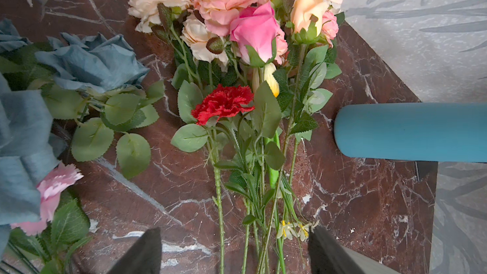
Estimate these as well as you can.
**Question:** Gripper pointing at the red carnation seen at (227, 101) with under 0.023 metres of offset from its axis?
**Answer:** yep

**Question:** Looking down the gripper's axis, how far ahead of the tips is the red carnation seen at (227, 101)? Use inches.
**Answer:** 5.8 inches

